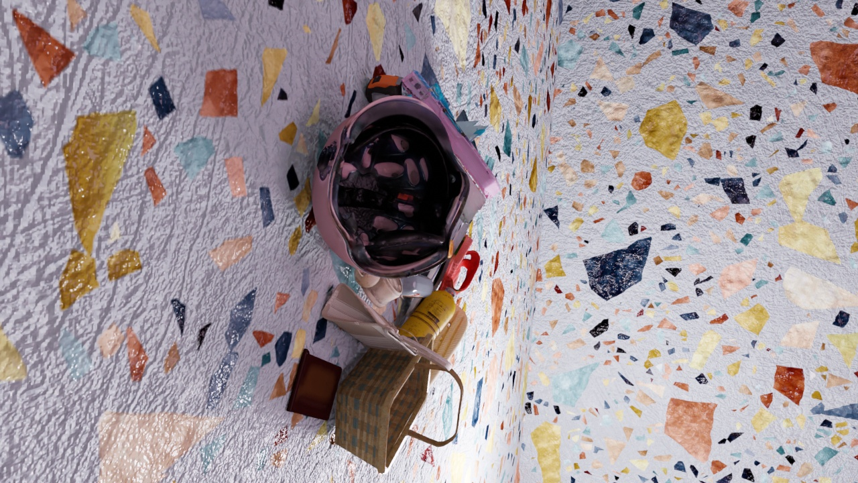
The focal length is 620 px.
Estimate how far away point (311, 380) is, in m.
0.933
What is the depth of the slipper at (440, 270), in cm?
131.9
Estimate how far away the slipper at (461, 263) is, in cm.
132.9
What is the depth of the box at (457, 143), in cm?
100.5
